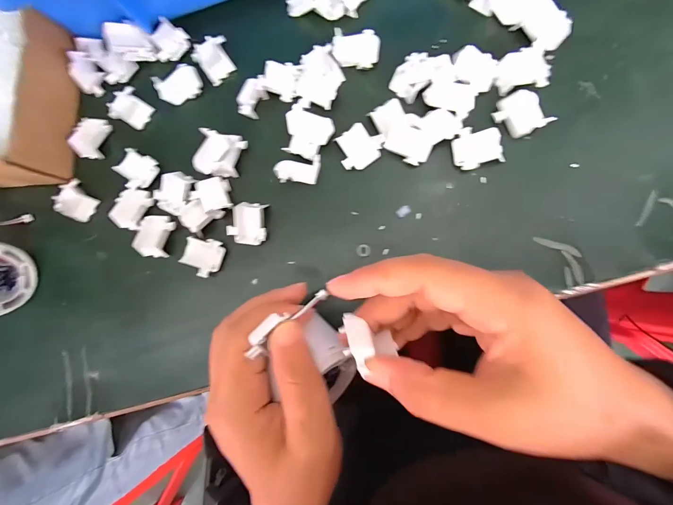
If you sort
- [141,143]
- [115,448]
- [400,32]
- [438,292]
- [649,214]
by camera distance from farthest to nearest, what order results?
[115,448] → [141,143] → [400,32] → [649,214] → [438,292]

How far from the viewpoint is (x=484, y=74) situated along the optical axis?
0.238 metres

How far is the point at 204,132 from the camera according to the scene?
0.257 meters

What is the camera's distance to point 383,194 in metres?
0.249

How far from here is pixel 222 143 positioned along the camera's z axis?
260 millimetres

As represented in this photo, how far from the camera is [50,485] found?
505 millimetres

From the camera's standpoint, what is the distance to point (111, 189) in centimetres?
28.7

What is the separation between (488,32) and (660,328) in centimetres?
76.2

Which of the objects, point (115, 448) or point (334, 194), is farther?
point (115, 448)

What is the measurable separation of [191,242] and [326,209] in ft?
0.357

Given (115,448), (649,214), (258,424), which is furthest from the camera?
(115,448)

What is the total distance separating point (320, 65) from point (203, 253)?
0.174m

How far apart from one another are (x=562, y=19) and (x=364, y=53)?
14.1cm

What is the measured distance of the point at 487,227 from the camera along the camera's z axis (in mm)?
236

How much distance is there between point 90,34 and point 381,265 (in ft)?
1.060

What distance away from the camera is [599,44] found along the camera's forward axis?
234 mm

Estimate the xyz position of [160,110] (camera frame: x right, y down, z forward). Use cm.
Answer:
(-15.3, -12.4, 28.4)

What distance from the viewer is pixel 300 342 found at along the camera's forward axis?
0.172 m

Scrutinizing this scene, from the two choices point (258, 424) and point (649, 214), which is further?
point (649, 214)

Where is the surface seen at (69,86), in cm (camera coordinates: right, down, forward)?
(-23.1, -14.4, 28.1)

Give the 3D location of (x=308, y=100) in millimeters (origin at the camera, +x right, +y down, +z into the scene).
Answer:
(-22, -121, 259)

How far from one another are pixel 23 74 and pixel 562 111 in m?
0.402
